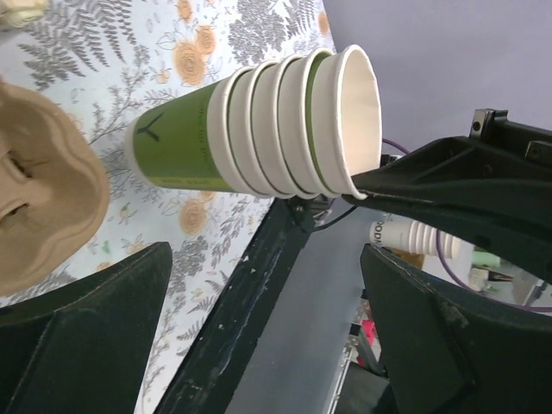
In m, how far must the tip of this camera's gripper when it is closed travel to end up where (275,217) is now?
0.396

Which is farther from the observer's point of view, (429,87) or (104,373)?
(429,87)

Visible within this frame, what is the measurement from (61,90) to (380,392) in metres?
1.071

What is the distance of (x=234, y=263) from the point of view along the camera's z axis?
463 millimetres

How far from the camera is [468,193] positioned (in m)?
0.177

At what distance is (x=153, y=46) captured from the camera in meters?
0.335

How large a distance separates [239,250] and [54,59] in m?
0.299

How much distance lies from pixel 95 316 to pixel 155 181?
189mm

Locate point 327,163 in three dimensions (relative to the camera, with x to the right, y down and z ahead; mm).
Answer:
(30, -24, 174)

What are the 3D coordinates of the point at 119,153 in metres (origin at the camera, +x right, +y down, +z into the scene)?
(-0.139, -0.053, 0.313)

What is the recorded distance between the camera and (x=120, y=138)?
12.31 inches

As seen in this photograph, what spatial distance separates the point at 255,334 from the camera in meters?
0.517

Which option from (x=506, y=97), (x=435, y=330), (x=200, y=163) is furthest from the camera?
(x=506, y=97)

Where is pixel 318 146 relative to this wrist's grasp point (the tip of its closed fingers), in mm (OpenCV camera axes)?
(26, -50, 22)

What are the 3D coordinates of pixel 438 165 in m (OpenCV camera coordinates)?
(0.102, -0.027, 0.202)

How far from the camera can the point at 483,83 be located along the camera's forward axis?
65.3 centimetres

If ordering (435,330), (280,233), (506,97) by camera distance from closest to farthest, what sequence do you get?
(435,330) < (280,233) < (506,97)

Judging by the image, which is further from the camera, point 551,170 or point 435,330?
point 551,170

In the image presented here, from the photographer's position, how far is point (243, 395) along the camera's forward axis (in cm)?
50.6

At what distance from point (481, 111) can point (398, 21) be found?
1.744 feet

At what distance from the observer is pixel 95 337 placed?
0.086 metres

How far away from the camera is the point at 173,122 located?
0.224 metres

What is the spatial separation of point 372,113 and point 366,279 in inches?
5.02

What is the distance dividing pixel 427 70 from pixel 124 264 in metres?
0.743

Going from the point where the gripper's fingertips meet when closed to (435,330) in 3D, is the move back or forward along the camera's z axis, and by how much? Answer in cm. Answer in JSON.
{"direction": "back", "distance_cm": 6.5}

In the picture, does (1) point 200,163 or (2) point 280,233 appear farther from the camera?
(2) point 280,233

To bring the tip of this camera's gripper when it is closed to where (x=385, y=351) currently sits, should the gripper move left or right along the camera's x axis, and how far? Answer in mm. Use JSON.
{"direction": "right", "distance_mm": 42}
